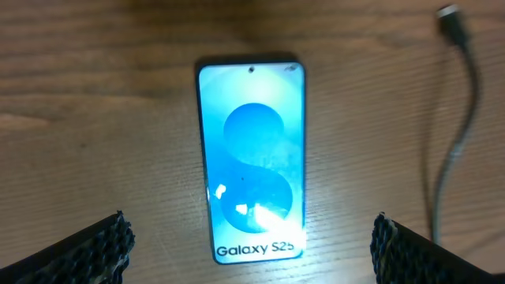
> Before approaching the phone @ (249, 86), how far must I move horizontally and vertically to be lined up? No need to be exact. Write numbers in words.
Left by zero centimetres, up by three centimetres
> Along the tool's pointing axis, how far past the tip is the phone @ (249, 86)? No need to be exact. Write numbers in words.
Eleven centimetres
